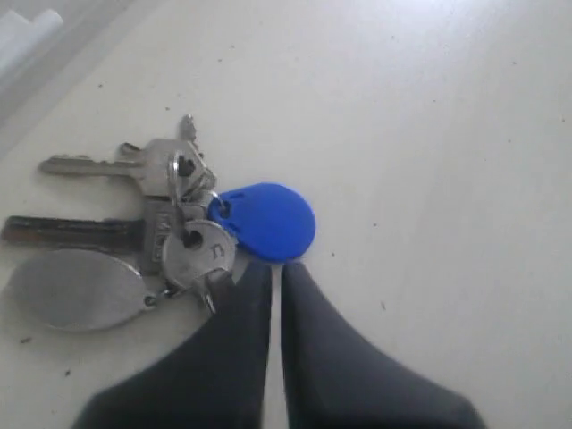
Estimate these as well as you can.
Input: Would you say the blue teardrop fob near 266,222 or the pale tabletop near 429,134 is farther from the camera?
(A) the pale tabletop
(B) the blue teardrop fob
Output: A
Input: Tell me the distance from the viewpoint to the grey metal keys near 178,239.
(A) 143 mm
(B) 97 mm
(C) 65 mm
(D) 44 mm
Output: A
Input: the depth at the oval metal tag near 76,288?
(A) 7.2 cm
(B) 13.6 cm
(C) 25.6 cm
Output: B
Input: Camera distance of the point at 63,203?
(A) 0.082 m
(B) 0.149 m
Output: B
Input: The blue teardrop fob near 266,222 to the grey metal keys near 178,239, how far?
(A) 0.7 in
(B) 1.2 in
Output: B
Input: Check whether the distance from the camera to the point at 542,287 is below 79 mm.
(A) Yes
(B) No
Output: B
